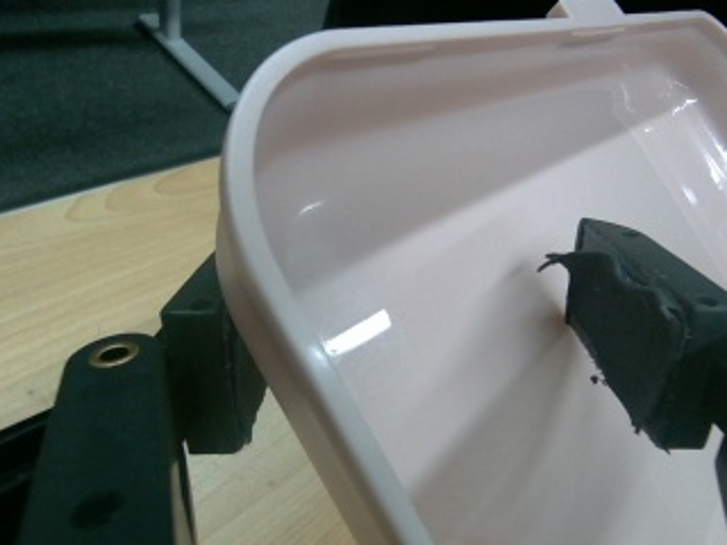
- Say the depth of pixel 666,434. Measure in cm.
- 7.3 centimetres
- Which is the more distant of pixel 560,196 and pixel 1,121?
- Pixel 1,121
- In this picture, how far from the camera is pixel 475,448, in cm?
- 9.4 centimetres
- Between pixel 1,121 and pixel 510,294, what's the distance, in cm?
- 145.6 centimetres
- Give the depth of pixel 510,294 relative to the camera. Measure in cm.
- 10.9 centimetres
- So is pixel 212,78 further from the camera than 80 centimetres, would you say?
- Yes
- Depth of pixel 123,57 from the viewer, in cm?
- 149.4 centimetres
